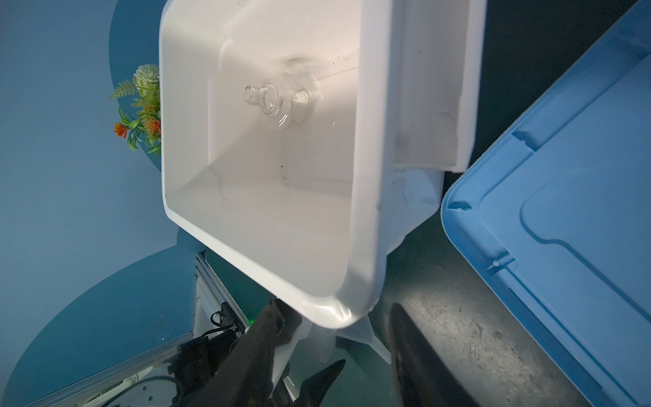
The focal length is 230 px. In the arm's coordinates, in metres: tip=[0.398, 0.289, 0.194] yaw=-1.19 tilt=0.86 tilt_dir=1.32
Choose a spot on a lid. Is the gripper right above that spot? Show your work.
Lid: pixel (546, 214)
Going straight down, the gripper lands at: (340, 308)
Gap right in the picture ≈ 0.069 m
Gap up in the picture ≈ 0.030 m
Picture right, in the arm's axes = (cos(yaw), sin(yaw)) = (cos(-1.19), sin(-1.19)) = (0.372, -0.928)
Picture up, in the arm's axes = (-sin(yaw), cos(yaw)) = (0.928, 0.372)
Move = gap right × picture right + gap up × picture up = 0.069 × (0.372, -0.928) + 0.030 × (0.928, 0.372) = (0.054, -0.053) m
Target = tip + move = (0.398, 0.289) + (0.054, -0.053) = (0.452, 0.236) m
Length of the move = √(0.054² + (-0.053)²) = 0.076 m
Lined up (within 0.02 m)? 0.076 ≥ 0.02, so no
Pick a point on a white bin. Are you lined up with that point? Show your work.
White bin: pixel (371, 72)
Going straight down, the gripper lands at: (340, 308)
Gap right in the picture ≈ 0.019 m
Gap up in the picture ≈ 0.090 m
Picture right, in the arm's axes = (cos(yaw), sin(yaw)) = (cos(-1.19), sin(-1.19)) = (0.372, -0.928)
Picture up, in the arm's axes = (-sin(yaw), cos(yaw)) = (0.928, 0.372)
Move = gap right × picture right + gap up × picture up = 0.019 × (0.372, -0.928) + 0.090 × (0.928, 0.372) = (0.091, 0.016) m
Target = tip + move = (0.398, 0.289) + (0.091, 0.016) = (0.489, 0.305) m
Length of the move = √(0.091² + 0.016²) = 0.092 m
Lined up (within 0.02 m)? 0.092 ≥ 0.02, so no
